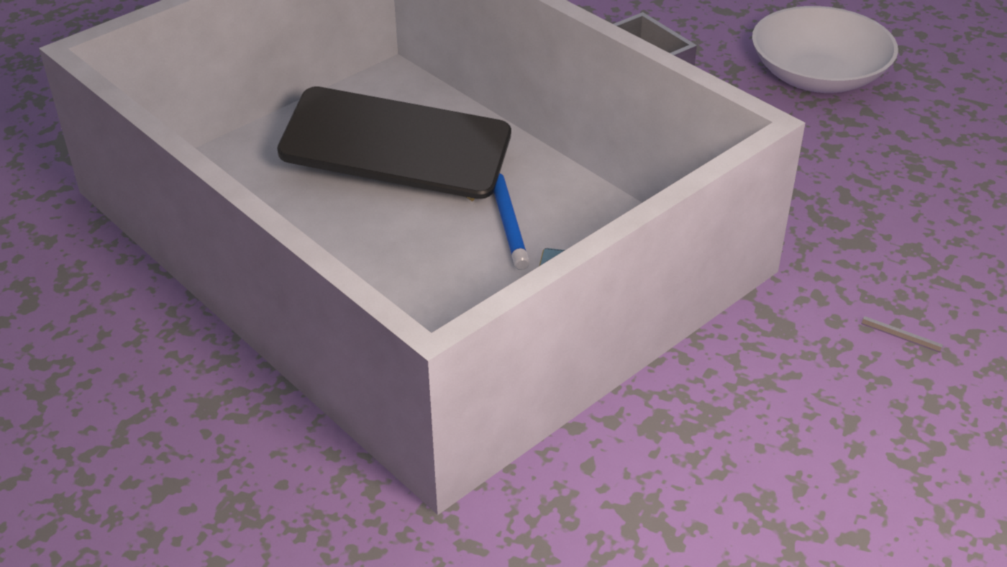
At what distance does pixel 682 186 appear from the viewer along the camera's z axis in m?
0.726

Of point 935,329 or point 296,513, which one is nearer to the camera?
point 296,513

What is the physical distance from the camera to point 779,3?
1.122 m

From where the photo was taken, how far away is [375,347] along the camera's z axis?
2.165 ft

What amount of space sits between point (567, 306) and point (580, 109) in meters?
0.262

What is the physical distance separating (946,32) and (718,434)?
52.1 centimetres

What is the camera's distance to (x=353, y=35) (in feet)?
3.321

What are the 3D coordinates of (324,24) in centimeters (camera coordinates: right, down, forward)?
(-13.9, -20.1, 98.6)

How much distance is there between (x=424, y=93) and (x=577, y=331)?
36.8 cm

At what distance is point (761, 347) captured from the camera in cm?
79.9

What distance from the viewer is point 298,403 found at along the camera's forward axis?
2.508ft

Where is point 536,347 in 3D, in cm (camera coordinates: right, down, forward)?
(1.8, 3.5, 68.5)

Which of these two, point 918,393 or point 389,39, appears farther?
point 389,39

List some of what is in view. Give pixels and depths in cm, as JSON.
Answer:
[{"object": "phone", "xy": [395, 142], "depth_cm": 91.9}]

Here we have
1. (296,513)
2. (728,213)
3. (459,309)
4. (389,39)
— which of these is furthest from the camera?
(389,39)

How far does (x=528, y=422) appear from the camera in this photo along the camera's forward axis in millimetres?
720

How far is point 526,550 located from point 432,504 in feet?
0.191

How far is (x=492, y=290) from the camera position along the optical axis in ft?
2.741
